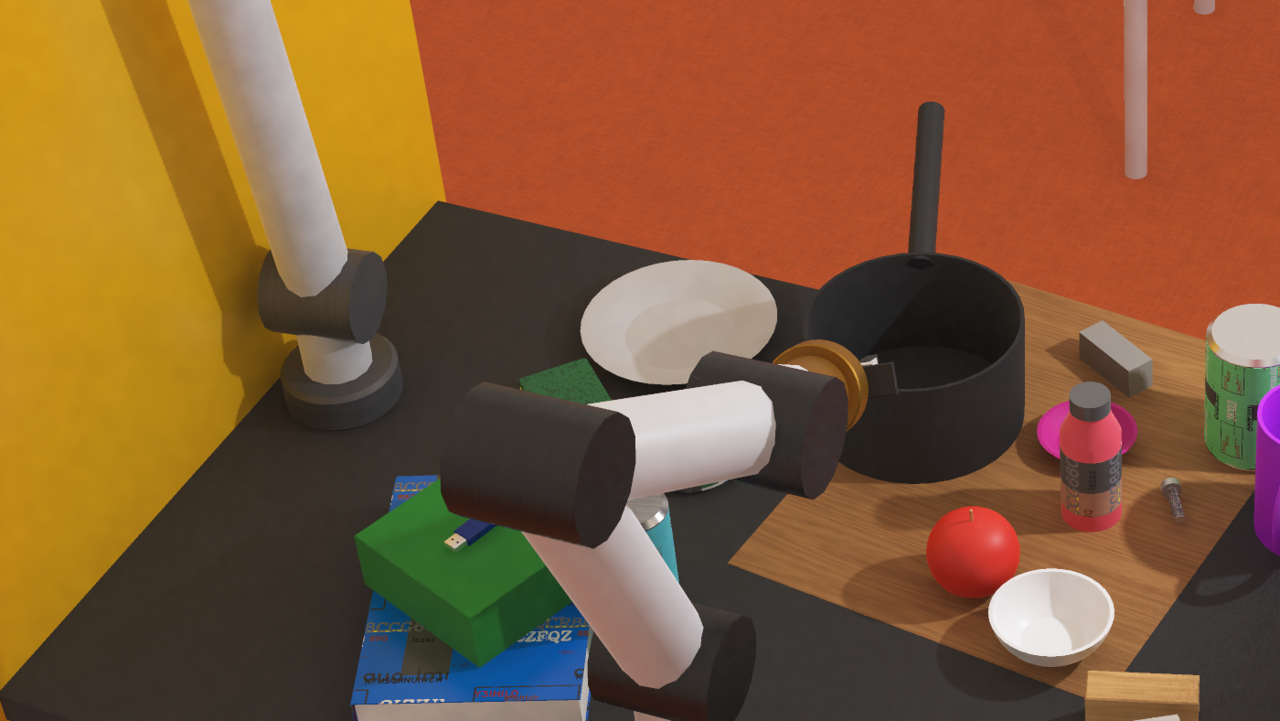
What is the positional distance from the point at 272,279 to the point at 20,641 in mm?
346

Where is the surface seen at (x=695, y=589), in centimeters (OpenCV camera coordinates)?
(4.1, 17.1, 224.6)

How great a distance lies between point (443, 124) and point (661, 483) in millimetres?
2297

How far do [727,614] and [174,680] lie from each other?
504 mm

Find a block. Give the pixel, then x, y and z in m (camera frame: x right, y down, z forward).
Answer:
(1140,695), at (0.343, 0.229, 2.062)

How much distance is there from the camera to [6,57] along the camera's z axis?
2081mm

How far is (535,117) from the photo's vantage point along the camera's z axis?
13.147 ft

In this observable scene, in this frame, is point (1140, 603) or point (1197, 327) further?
point (1197, 327)

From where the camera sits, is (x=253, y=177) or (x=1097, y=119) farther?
(x=1097, y=119)

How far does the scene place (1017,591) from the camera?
7.136 ft

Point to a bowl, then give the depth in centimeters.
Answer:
(1051, 616), 217.8 centimeters

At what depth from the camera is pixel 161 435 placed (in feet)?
7.730

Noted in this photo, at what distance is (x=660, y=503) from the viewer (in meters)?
2.123

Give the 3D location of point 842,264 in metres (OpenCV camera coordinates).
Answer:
(0.248, -0.117, 3.691)

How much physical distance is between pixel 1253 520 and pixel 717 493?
0.406 m

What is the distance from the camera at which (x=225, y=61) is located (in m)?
2.187

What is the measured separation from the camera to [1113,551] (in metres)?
2.230

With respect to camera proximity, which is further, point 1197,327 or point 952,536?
point 1197,327

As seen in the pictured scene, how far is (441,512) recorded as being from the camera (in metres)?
2.213
